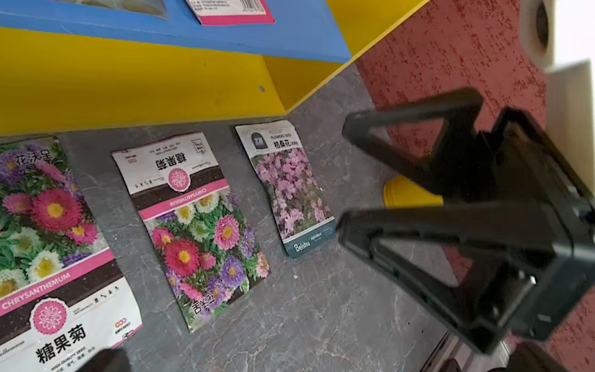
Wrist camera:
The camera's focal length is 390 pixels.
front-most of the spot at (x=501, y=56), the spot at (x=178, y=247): spot at (x=178, y=247)
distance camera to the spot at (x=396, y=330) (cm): 57
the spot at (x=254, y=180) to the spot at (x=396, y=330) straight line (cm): 29
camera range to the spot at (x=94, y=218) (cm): 35
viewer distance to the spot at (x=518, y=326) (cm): 16
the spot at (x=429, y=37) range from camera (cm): 76
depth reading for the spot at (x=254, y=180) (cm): 49
